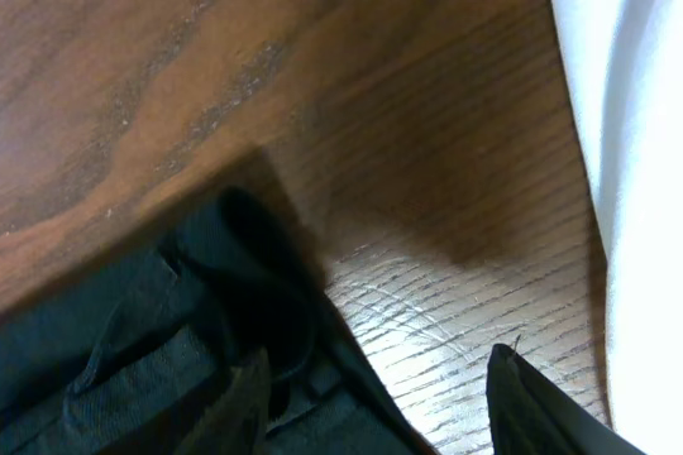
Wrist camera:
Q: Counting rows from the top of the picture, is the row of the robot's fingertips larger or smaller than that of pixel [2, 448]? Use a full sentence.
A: The row number is smaller for the robot's fingertips.
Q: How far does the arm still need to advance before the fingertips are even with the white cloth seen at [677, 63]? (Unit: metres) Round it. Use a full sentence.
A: The gripper's remaining advance to be level with the white cloth seen at [677, 63] is 0.03 metres.
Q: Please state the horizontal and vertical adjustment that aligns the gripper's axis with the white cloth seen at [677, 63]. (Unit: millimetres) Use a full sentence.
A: Aligning the claw with the white cloth seen at [677, 63] in gripper coordinates takes 71 millimetres right and 66 millimetres up.
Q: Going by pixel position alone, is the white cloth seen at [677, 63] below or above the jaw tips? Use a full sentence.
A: The white cloth seen at [677, 63] appears above the jaw tips in the image.
